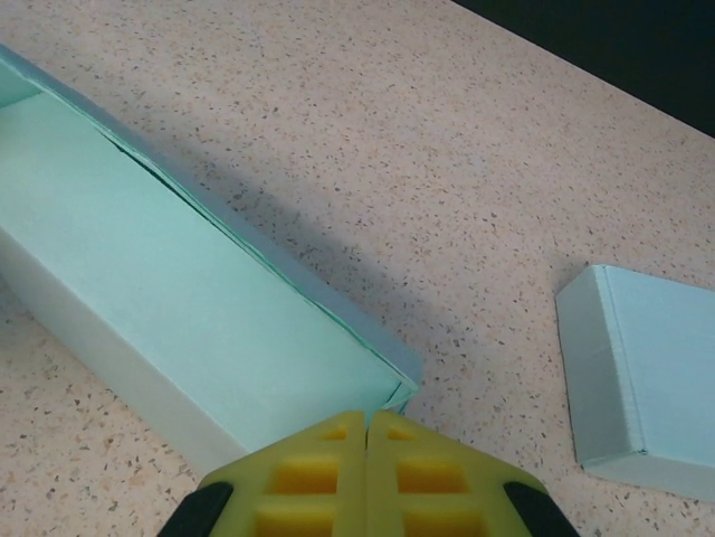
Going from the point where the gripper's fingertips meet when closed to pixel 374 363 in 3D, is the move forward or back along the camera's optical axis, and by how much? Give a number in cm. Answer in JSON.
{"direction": "forward", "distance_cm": 2.9}

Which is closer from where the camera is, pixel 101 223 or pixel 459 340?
pixel 101 223

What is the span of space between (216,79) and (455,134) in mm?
182

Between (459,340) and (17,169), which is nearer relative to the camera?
(17,169)

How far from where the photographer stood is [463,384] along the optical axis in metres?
0.23

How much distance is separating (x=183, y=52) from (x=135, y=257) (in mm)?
254

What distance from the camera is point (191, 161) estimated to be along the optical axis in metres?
0.27

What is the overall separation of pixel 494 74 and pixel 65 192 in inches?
14.80

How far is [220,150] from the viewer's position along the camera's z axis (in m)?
0.28

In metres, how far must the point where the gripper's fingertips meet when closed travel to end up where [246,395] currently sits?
0.04

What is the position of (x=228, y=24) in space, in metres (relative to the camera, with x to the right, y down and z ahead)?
(-0.104, -0.199, 0.347)

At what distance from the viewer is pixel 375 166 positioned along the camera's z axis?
0.30 metres

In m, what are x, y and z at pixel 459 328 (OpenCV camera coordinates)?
(0.058, 0.032, 0.251)

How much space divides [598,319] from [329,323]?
170 millimetres

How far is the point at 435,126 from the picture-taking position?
339 mm

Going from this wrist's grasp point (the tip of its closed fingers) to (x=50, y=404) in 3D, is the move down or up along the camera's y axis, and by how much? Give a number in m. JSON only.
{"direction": "down", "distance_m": 0.022}

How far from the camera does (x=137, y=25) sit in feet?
1.06

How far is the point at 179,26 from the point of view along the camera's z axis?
332mm

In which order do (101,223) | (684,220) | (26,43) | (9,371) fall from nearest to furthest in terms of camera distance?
(101,223), (9,371), (26,43), (684,220)

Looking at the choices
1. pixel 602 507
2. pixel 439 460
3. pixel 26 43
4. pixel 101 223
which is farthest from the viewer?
pixel 26 43

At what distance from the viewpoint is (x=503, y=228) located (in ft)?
0.98

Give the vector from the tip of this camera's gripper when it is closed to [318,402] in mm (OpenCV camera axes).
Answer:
(-12, 1, 26)

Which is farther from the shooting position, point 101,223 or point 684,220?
point 684,220

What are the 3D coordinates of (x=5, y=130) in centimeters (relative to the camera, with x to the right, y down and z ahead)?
(-11.2, -4.5, 13.7)

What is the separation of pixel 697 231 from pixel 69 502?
1.454 ft

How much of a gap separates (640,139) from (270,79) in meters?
0.34

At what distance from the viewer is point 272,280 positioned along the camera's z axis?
0.435 ft
